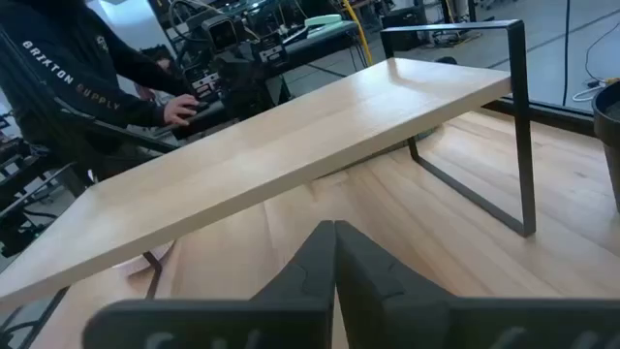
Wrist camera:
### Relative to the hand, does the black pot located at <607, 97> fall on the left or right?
right

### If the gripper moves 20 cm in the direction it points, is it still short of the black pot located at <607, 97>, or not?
no

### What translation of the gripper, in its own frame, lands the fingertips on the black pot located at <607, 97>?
right 22.9 cm; up 2.8 cm; forward 15.8 cm

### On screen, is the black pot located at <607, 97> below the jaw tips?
no

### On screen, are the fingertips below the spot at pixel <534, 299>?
no

